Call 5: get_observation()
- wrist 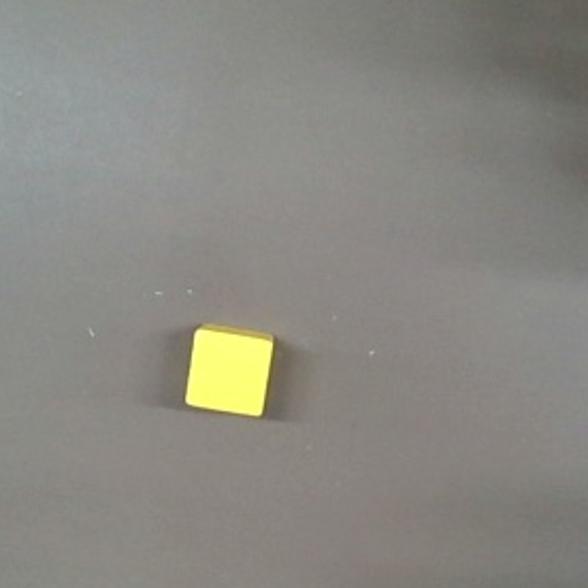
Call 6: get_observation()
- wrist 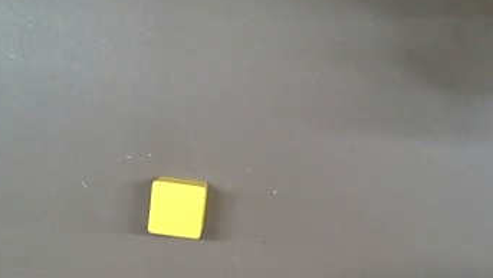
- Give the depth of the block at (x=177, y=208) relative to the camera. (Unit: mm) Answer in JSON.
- {"result_mm": 516}
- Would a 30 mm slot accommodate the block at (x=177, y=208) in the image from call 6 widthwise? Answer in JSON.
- {"result": false}
